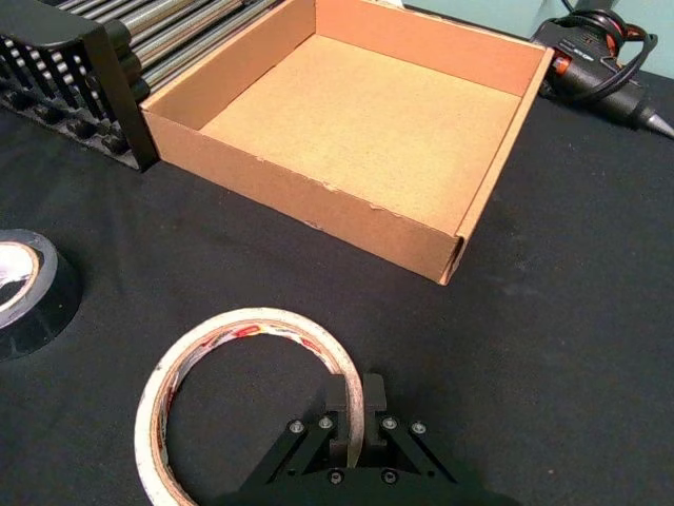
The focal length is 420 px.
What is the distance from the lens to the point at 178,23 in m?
0.246

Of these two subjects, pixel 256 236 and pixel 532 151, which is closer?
pixel 256 236

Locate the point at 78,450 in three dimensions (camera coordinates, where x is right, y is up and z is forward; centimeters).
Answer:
(-10.6, -7.8, 16.7)

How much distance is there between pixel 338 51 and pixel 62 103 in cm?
21.2

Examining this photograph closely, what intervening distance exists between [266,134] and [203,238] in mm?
94

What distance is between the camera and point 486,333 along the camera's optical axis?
0.661 feet

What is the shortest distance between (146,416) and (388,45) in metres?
0.321

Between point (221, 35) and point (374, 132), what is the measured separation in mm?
123

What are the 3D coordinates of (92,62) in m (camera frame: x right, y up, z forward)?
(-0.121, 0.096, 0.201)

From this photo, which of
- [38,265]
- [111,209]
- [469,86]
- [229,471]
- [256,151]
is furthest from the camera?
[469,86]

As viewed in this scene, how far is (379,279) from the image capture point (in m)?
0.218

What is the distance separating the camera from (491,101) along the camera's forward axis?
1.027 feet

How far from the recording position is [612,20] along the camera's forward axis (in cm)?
28.9

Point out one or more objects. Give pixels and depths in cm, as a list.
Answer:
- brown box (306, 201): 22.2 cm

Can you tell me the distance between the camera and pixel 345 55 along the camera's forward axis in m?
0.347

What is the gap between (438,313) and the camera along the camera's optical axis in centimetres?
20.7

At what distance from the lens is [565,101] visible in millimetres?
311

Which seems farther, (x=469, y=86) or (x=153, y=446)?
(x=469, y=86)
